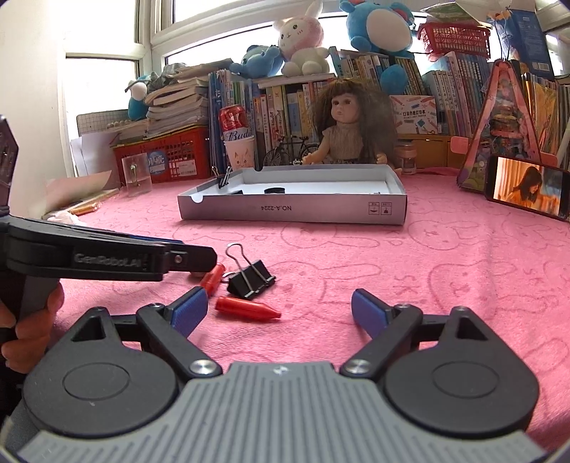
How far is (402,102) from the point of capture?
1.788 ft

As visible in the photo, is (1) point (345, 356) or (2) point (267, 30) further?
(2) point (267, 30)

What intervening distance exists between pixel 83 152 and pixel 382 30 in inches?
38.02

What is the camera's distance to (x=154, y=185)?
2.427ft

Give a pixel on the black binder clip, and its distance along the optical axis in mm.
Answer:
(251, 280), 194 mm

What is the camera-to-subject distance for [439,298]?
16.0 cm

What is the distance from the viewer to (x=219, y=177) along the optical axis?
473 mm

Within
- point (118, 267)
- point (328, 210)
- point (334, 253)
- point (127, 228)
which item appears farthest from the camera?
point (127, 228)

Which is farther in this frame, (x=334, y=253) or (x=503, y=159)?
(x=503, y=159)

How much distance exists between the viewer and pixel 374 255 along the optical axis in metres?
0.231

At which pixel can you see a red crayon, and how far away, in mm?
(246,310), 166 mm

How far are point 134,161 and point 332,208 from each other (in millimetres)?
543

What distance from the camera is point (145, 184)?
626mm

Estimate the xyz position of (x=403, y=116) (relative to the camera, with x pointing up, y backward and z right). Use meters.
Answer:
(0.267, -0.556, 0.294)

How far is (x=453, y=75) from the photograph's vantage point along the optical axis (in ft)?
1.586

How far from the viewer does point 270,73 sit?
688mm

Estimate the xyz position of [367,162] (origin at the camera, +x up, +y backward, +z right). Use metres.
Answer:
(0.138, -0.537, 0.183)

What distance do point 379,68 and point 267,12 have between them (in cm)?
45.5

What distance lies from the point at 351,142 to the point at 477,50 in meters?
0.484
